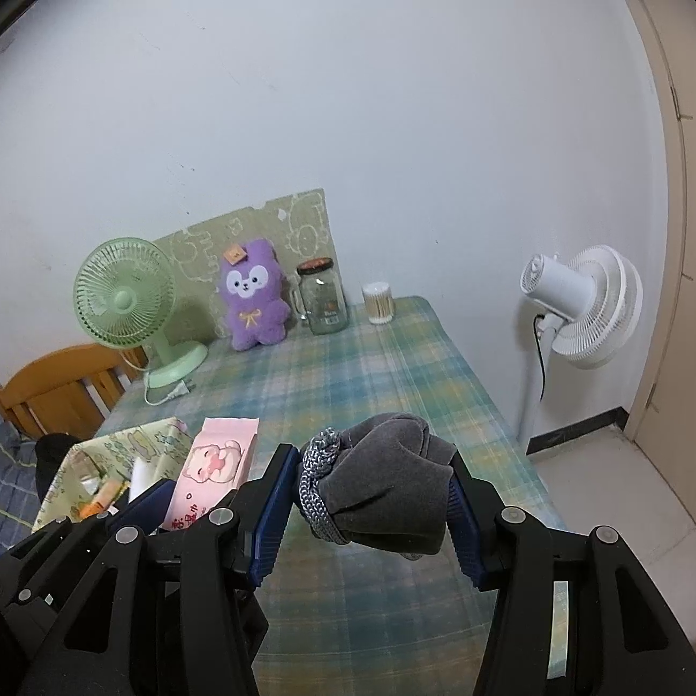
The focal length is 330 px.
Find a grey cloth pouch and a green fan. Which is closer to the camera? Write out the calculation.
Grey cloth pouch: at (385, 494), depth ≈ 9.3 cm
Green fan: at (126, 281), depth ≈ 46.5 cm
Comparison: 9.3 < 46.5
Closer: grey cloth pouch
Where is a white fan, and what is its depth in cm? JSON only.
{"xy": [590, 295], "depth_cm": 56.9}
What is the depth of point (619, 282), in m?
0.494
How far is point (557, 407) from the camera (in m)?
1.021
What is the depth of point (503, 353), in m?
0.869
